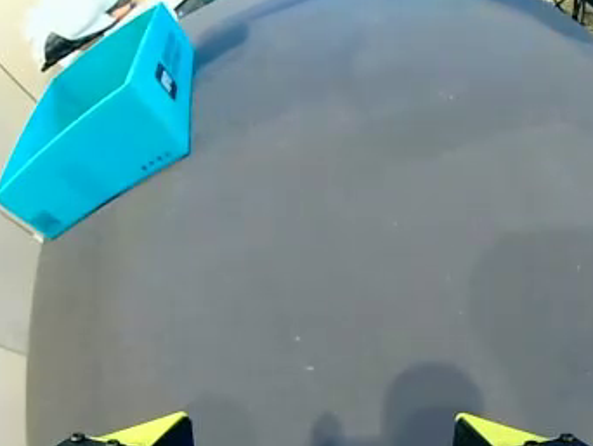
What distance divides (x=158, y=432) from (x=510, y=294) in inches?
10.45

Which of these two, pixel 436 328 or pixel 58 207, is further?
pixel 58 207

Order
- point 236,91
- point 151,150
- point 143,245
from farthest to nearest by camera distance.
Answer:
point 236,91
point 151,150
point 143,245

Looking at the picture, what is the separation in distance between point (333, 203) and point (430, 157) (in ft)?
0.356

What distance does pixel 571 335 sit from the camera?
0.698ft

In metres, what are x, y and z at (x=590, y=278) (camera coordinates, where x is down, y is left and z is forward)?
(0.036, -0.240, 0.228)

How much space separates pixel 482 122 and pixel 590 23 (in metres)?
2.262

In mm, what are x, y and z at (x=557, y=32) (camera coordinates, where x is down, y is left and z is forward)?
(-314, -380, 399)

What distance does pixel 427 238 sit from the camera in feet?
0.985

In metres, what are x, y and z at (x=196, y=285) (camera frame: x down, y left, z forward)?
(0.061, 0.102, 0.360)

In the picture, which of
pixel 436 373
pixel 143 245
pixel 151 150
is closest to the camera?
pixel 436 373

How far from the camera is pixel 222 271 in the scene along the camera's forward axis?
357mm

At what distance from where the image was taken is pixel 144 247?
0.421 m

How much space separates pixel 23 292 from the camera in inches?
57.54

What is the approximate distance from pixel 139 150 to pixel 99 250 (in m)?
0.147

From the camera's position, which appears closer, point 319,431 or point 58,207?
point 319,431

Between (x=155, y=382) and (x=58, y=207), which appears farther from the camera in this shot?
(x=58, y=207)

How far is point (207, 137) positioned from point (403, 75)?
27.1 centimetres

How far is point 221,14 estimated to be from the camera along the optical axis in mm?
784

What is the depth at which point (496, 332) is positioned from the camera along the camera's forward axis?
238 millimetres

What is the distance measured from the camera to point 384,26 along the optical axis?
511 mm

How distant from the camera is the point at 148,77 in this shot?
0.432 metres

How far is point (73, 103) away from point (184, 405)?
0.730 metres
